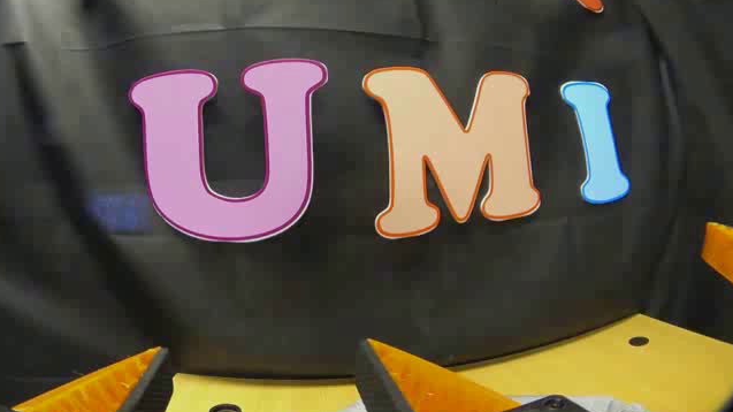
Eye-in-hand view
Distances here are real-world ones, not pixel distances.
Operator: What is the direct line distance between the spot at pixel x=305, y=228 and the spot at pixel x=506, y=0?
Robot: About 72.0 centimetres, straight-line.
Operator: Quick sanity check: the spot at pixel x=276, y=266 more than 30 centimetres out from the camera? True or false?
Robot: True
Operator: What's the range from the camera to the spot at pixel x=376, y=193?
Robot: The camera is 59.9 centimetres from the spot at pixel x=376, y=193.
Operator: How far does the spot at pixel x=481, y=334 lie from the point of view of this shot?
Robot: The spot at pixel x=481, y=334 sits about 66.6 centimetres away.
